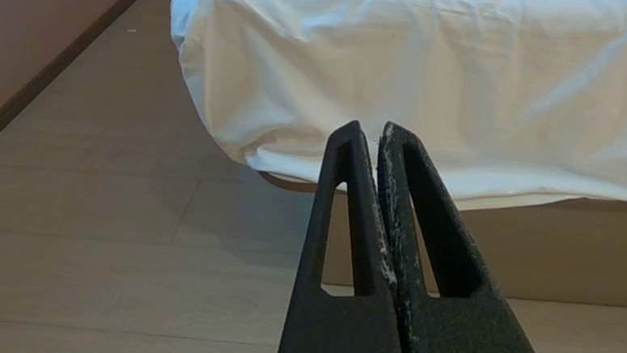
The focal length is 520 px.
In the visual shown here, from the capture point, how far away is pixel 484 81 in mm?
597

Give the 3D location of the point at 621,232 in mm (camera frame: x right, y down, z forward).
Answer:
(458, 84, 760)

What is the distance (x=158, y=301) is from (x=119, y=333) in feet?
0.27

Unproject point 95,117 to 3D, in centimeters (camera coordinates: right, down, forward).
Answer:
(-57.2, -15.4, 140.0)

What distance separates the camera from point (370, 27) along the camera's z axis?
23.39 inches

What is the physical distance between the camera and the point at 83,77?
1561 millimetres

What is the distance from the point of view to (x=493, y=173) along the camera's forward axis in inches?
25.93

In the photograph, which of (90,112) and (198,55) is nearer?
(198,55)

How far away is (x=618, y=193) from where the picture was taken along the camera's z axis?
62.9 cm

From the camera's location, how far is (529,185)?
25.34 inches

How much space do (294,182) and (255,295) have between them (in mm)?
343

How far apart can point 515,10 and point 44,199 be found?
40.66 inches

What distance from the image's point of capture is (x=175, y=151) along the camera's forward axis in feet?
4.19

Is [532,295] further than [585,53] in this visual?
Yes

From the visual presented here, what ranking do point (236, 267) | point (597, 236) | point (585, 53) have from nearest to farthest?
point (585, 53)
point (597, 236)
point (236, 267)

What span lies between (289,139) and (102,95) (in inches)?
38.95

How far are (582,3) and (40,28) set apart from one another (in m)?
1.43

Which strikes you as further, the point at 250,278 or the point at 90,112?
the point at 90,112

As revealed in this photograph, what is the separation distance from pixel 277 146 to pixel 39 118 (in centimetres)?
97.7

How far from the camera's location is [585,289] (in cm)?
87.0

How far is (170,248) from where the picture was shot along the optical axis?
1040mm

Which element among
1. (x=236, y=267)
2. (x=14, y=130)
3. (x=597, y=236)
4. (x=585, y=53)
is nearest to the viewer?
(x=585, y=53)

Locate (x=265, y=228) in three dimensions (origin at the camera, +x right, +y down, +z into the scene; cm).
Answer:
(-9.5, 10.4, 106.5)
